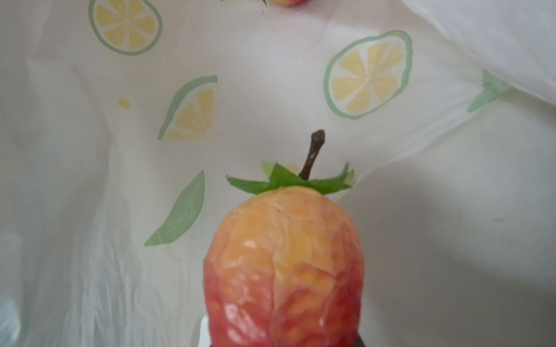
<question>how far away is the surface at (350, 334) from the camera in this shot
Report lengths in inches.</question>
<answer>Around 3.0 inches</answer>
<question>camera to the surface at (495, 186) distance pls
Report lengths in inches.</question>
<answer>Around 5.7 inches</answer>
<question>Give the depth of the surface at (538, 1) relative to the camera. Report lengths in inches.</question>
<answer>Around 2.5 inches</answer>
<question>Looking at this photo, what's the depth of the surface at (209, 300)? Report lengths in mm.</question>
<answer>Around 81 millimeters</answer>
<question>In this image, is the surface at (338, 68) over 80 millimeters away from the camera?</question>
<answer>Yes</answer>
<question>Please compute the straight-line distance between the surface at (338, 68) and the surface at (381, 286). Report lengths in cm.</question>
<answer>Around 13.8 centimeters</answer>
